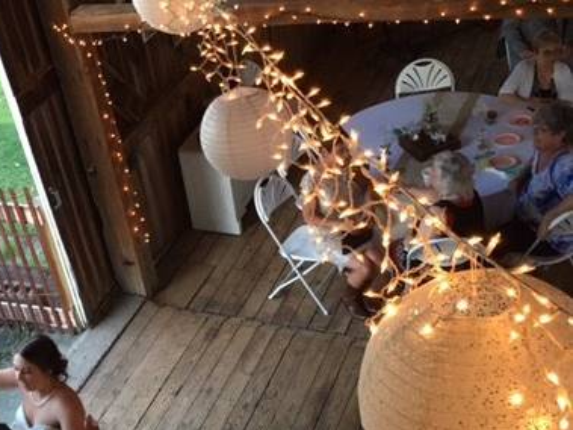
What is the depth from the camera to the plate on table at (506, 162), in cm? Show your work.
Edge pixels: (490, 161), (519, 161)
True span across the view ~ 16.5 cm
Apparent span = 519 - 490 = 29 px
Focal length ~ 860 px
Distance = focal length * true span / apparent span = 860 * 16.5 / 29 = 489.3 cm
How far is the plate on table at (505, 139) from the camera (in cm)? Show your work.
Edge pixels: (493, 139), (521, 139)
True span across the view ~ 16.5 cm
Apparent span = 521 - 493 = 28 px
Distance = focal length * true span / apparent span = 860 * 16.5 / 28 = 506.8 cm
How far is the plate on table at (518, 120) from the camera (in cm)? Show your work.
Edge pixels: (509, 119), (531, 119)
True span across the view ~ 13.4 cm
Apparent span = 531 - 509 = 22 px
Distance = focal length * true span / apparent span = 860 * 13.4 / 22 = 523.8 cm
